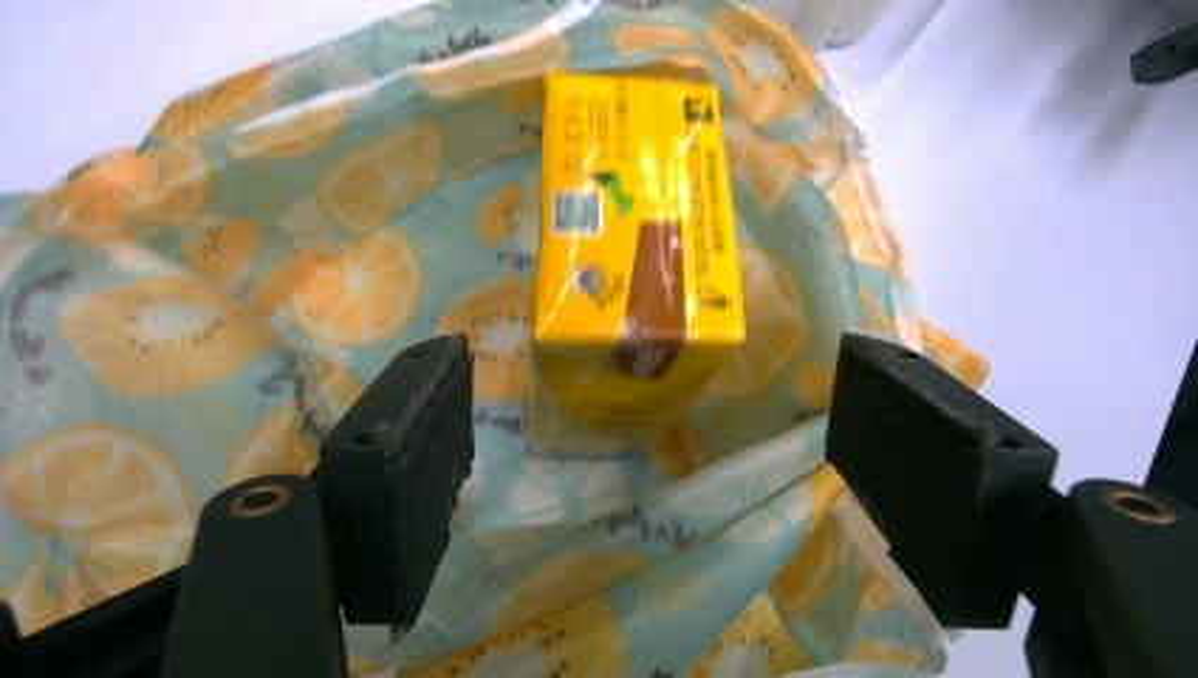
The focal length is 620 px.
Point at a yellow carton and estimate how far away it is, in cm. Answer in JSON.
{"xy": [637, 309], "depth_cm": 11.4}
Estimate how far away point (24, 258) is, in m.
0.147
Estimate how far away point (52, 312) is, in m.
0.145
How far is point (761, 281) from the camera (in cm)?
17.8
